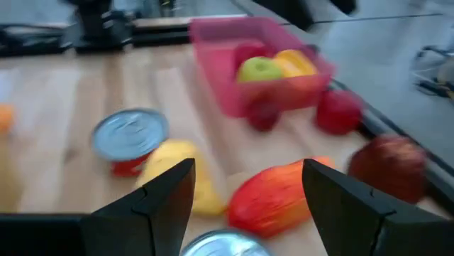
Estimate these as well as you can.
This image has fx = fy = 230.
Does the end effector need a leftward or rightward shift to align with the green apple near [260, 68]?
Hmm, right.
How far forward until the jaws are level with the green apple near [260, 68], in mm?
The green apple near [260, 68] is 256 millimeters ahead.
